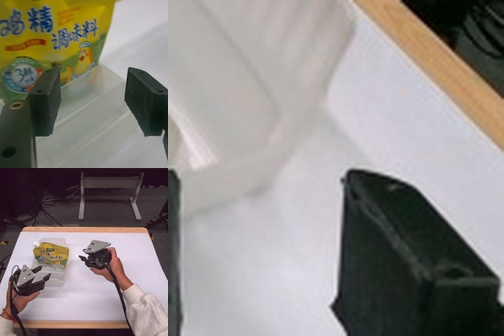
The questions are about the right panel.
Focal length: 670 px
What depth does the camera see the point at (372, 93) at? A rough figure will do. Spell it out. Forty-one centimetres.
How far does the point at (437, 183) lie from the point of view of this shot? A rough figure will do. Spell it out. Thirty-eight centimetres.
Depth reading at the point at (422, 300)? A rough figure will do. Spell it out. Eight centimetres.
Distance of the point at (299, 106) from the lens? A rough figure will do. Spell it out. Thirty centimetres.
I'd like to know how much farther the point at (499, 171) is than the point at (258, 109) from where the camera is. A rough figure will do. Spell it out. Eleven centimetres.
